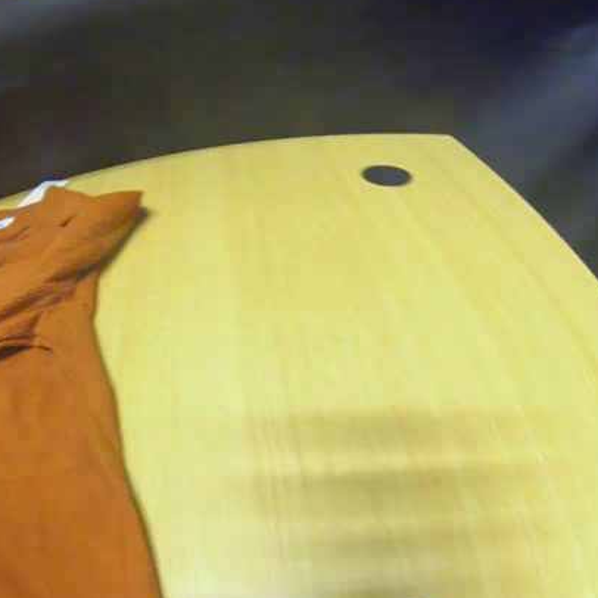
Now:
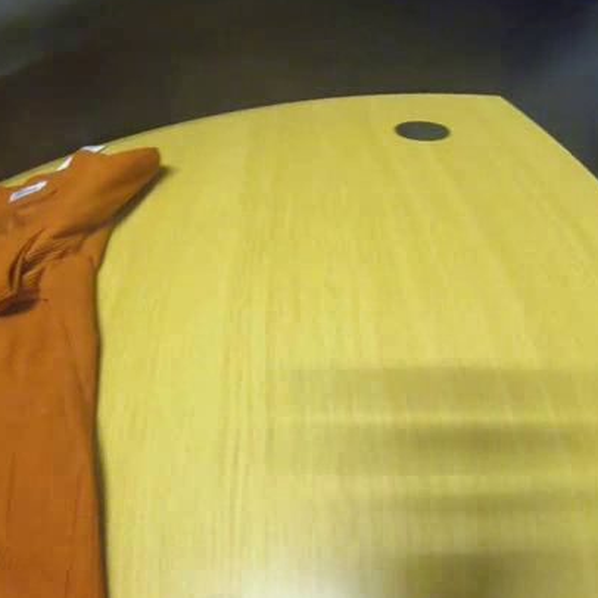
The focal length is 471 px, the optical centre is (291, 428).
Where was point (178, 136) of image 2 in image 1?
[150, 174]
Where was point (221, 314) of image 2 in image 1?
[233, 362]
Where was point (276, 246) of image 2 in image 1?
[271, 294]
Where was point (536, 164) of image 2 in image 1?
[491, 208]
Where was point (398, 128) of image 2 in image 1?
[364, 172]
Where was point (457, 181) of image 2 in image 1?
[424, 226]
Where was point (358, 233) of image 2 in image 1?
[346, 282]
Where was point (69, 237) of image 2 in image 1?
[62, 282]
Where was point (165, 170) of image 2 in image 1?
[146, 211]
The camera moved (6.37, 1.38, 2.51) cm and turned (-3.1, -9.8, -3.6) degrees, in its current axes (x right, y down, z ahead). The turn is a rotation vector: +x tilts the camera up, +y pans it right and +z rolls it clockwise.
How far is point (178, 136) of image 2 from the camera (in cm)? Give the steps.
Match in image 1: (150, 174)
Lens distortion: too large to triangulate
Depth ≈ 46.4 cm
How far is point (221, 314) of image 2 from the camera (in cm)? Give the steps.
Match in image 1: (233, 362)
Lens distortion: too large to triangulate
Depth ≈ 29.5 cm
